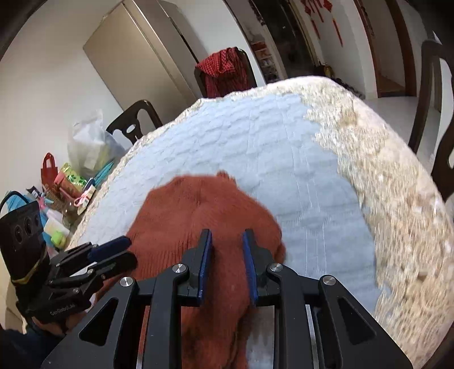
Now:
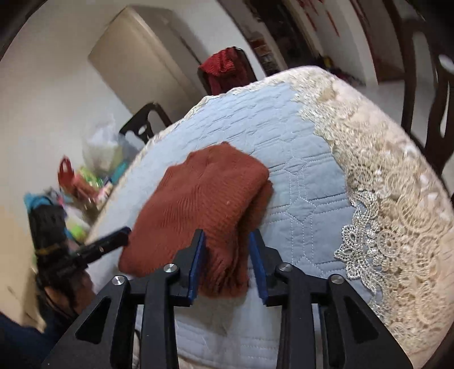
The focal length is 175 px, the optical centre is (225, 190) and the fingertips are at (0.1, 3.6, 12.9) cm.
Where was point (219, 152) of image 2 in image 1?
[213, 183]
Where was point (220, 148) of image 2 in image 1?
[214, 179]
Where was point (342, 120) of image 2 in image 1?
[369, 156]
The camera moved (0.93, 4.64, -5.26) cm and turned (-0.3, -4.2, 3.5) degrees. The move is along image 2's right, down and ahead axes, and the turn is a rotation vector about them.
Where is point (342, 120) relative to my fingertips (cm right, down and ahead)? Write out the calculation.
Same point in image 1: (369, 156)
Lens distortion: too large to triangulate
Depth by eye ≈ 18.5 cm
Right of the camera ≈ 16.0 cm
Down from the camera ≈ -9.6 cm
Offset = (right, down, depth) - fingertips = (16.0, -9.6, 18.5) - (0.1, 3.6, 12.9) = (15.9, -13.2, 5.6) cm
Between the fingers? no
